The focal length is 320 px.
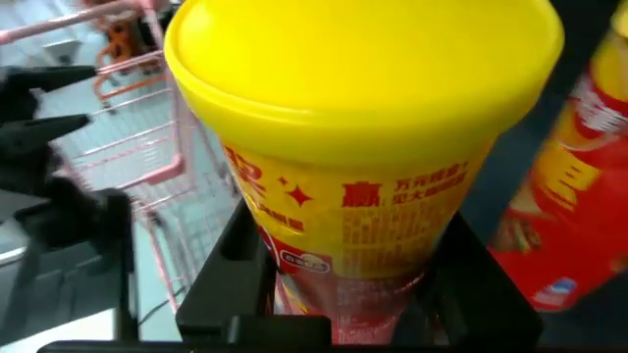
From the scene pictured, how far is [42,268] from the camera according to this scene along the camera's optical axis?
1.462 feet

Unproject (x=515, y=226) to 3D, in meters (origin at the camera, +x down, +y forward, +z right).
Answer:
(0.034, 0.212, 0.136)

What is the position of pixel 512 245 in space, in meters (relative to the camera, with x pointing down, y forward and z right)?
(0.048, 0.219, 0.138)

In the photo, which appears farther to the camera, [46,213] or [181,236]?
[181,236]

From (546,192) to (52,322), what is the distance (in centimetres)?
53.0

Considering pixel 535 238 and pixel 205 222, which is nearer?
pixel 535 238

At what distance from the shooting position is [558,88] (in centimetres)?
32.0

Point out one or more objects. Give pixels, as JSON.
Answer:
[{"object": "pink wire cart", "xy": [147, 147]}]

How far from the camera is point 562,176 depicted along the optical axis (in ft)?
0.54

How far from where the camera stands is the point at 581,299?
9.12 inches

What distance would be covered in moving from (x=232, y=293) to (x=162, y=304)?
1351 mm

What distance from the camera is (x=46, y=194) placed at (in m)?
0.40

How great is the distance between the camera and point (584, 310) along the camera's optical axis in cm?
22.8

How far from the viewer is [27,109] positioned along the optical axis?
382mm

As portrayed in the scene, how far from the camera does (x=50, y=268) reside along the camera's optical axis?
445 millimetres

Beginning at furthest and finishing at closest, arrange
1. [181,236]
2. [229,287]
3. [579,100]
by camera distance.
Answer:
[181,236], [579,100], [229,287]

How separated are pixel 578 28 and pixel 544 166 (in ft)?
0.67

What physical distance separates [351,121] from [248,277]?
51mm
